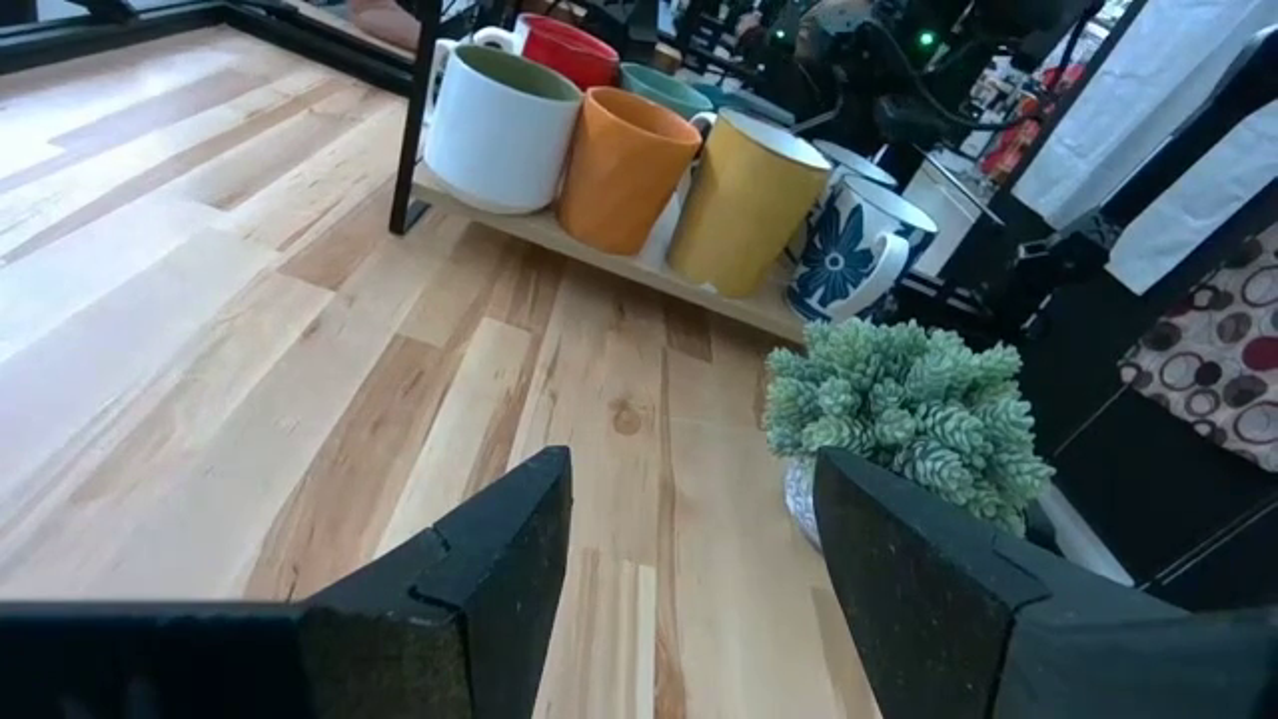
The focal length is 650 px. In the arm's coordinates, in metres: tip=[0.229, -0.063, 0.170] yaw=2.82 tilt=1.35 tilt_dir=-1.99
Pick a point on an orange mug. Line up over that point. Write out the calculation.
Orange mug: pixel (636, 142)
Spot straight below the gripper: below the image
Error right in the image ≈ 0.000 m
Error up in the image ≈ 0.363 m
Image right, in the arm's axes = (cos(yaw), sin(yaw)) = (cos(2.82), sin(2.82)) = (-0.949, 0.316)
Image up, in the arm's axes = (-sin(yaw), cos(yaw)) = (-0.316, -0.949)
Move = error right × image right + error up × image up = 0.000 × (-0.949, 0.316) + 0.363 × (-0.316, -0.949) = (-0.115, -0.344) m
Target = tip + move = (0.229, -0.063) + (-0.115, -0.344) = (0.114, -0.407) m
Distance to move = √((-0.115)² + (-0.344)²) = 0.363 m
Already lined up (within 0.02 m)? 0.363 ≥ 0.02, so no
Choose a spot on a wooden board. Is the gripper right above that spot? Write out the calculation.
Wooden board: pixel (761, 310)
Spot straight below the gripper: below the image
Error right in the image ≈ 0.144 m
Error up in the image ≈ 0.377 m
Image right, in the arm's axes = (cos(yaw), sin(yaw)) = (cos(2.82), sin(2.82)) = (-0.949, 0.316)
Image up, in the arm's axes = (-sin(yaw), cos(yaw)) = (-0.316, -0.949)
Move = error right × image right + error up × image up = 0.144 × (-0.949, 0.316) + 0.377 × (-0.316, -0.949) = (-0.256, -0.312) m
Target = tip + move = (0.229, -0.063) + (-0.256, -0.312) = (-0.027, -0.375) m
Distance to move = √((-0.256)² + (-0.312)²) = 0.404 m
Lined up (within 0.02 m)? 0.404 ≥ 0.02, so no
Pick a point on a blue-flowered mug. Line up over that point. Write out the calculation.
Blue-flowered mug: pixel (871, 232)
Spot straight below the gripper: below the image
Error right in the image ≈ 0.184 m
Error up in the image ≈ 0.365 m
Image right, in the arm's axes = (cos(yaw), sin(yaw)) = (cos(2.82), sin(2.82)) = (-0.949, 0.316)
Image up, in the arm's axes = (-sin(yaw), cos(yaw)) = (-0.316, -0.949)
Move = error right × image right + error up × image up = 0.184 × (-0.949, 0.316) + 0.365 × (-0.316, -0.949) = (-0.290, -0.288) m
Target = tip + move = (0.229, -0.063) + (-0.290, -0.288) = (-0.061, -0.351) m
Distance to move = √((-0.290)² + (-0.288)²) = 0.409 m
Already lined up (within 0.02 m)? 0.409 ≥ 0.02, so no
